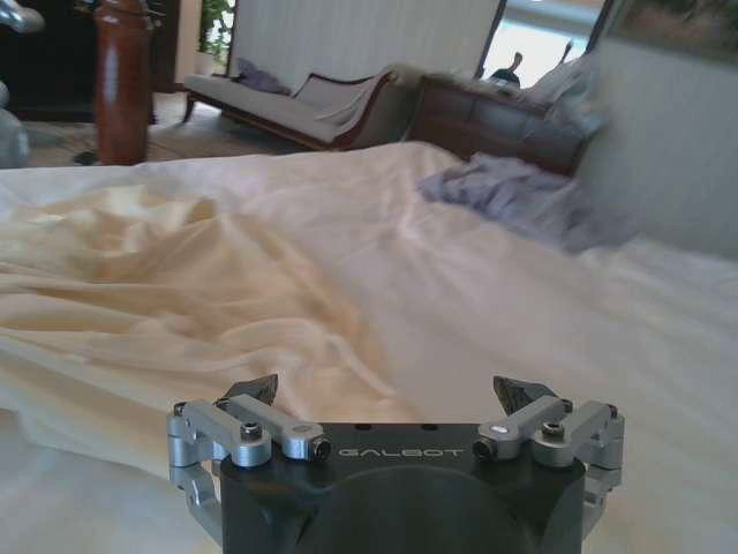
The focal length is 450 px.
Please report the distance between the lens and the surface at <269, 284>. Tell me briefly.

Estimated at 49.5 centimetres.

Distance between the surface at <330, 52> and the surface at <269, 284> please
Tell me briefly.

Around 382.2 centimetres.

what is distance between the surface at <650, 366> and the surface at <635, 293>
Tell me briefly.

It's about 30.5 centimetres.

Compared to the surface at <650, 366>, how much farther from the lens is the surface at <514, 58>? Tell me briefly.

Close to 254.9 centimetres.

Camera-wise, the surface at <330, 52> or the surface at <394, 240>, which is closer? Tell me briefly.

Should be the surface at <394, 240>.

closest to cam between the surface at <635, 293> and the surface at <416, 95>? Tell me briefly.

The surface at <635, 293>, I think.

